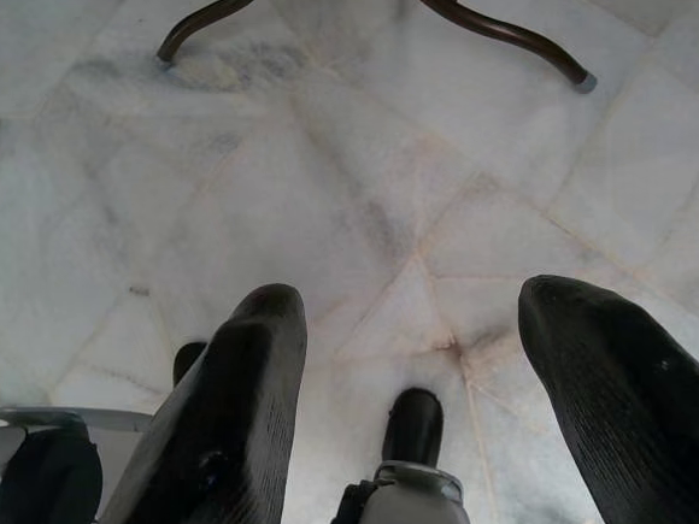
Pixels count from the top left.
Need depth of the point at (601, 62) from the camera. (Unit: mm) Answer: Estimated at 682mm.
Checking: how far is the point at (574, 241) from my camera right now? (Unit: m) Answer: Around 0.647m.
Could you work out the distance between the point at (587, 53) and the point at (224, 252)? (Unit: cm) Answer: Roughly 59.5cm.
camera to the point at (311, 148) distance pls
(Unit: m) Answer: Its depth is about 0.726m.
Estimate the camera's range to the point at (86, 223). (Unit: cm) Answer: Approximately 76.4cm.
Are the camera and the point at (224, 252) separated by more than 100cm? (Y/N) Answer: N
